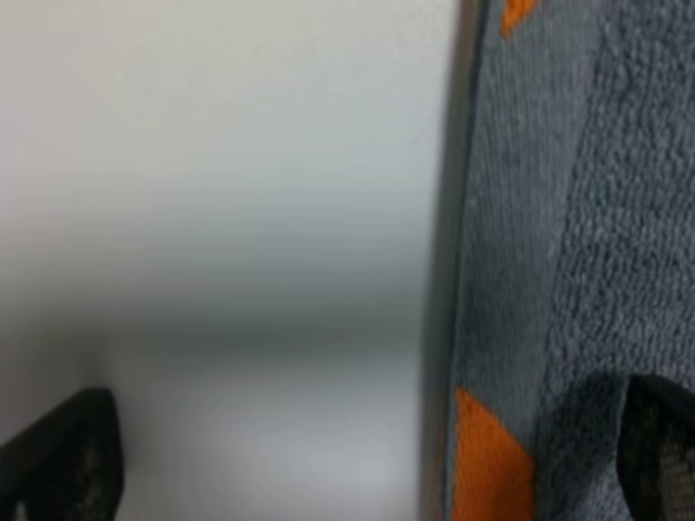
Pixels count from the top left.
(1) The spot at pixel [136, 130] is how far from the camera?
Solution: It's roughly 10.0 centimetres from the lens.
(2) The spot at pixel [38, 149] is how far from the camera?
Solution: It's roughly 9.9 centimetres from the lens.
(3) The spot at pixel [146, 105] is how far from the camera?
Solution: It's roughly 9.9 centimetres from the lens.
(4) The spot at pixel [187, 76] is how far from the camera?
Solution: It's roughly 9.8 centimetres from the lens.
